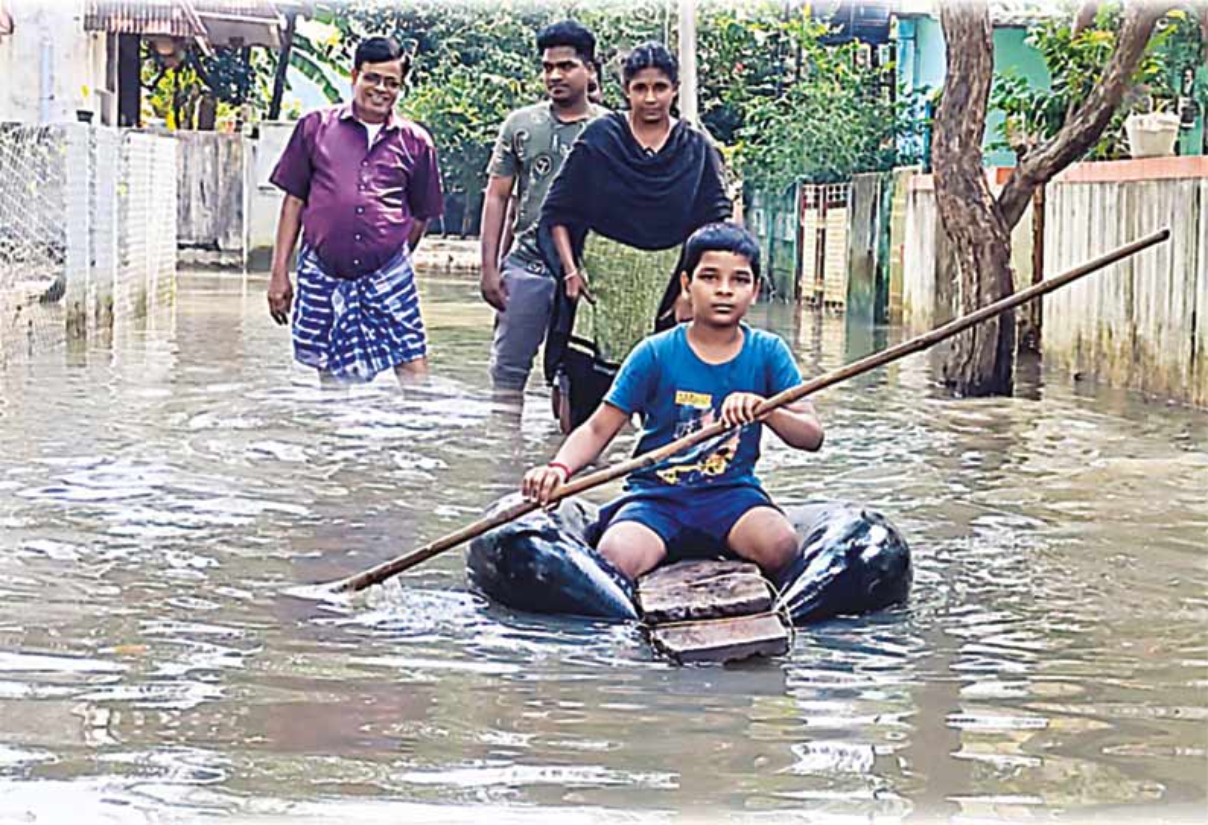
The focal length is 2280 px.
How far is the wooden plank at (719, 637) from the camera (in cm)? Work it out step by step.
Opposite edges: (652, 645), (792, 630)
Actual size ≈ 35.8 cm
Apparent size = √((792 - 652)² + (645 - 630)²) = 141 px
Depth = focal length × actual size / apparent size = 2280 × 35.8 / 141 = 578.9 cm
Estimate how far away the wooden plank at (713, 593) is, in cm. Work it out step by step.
Opposite edges: (636, 600), (772, 588)
Actual size ≈ 36.4 cm
Apparent size = √((772 - 636)² + (600 - 588)²) = 137 px
Depth = focal length × actual size / apparent size = 2280 × 36.4 / 137 = 605.8 cm
